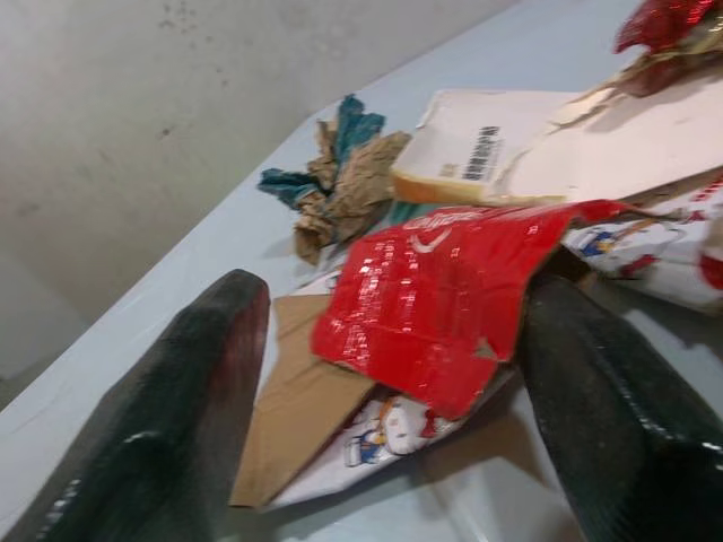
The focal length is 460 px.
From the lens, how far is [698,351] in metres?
0.116

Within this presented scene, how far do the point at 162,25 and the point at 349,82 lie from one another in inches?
14.76

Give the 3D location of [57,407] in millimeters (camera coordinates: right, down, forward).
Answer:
(-218, 101, 327)

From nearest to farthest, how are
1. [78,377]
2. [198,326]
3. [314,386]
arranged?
[198,326]
[314,386]
[78,377]

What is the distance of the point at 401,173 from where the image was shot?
20.2 cm

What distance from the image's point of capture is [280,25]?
0.811 m

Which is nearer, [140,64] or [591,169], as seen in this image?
[591,169]

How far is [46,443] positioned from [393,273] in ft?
0.881

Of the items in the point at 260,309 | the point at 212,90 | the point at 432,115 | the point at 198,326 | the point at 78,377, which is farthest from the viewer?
the point at 212,90

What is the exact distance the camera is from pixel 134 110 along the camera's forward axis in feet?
3.124

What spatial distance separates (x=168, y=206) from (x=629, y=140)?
1.065m

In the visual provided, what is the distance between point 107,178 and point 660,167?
1186 millimetres

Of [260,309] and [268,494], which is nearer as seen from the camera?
[260,309]

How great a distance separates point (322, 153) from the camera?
0.317 meters

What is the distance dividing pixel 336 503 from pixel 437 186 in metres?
0.128

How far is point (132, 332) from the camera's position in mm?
369

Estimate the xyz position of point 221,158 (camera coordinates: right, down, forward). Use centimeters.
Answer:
(-28.9, -22.8, 95.8)

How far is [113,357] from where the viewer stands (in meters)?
0.348

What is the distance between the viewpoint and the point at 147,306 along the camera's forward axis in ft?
1.334

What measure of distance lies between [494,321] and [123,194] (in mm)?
1192

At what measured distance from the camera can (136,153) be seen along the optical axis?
101.5 centimetres

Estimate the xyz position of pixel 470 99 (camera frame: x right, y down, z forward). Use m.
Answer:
(0.062, -0.093, 0.253)

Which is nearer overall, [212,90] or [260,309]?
[260,309]
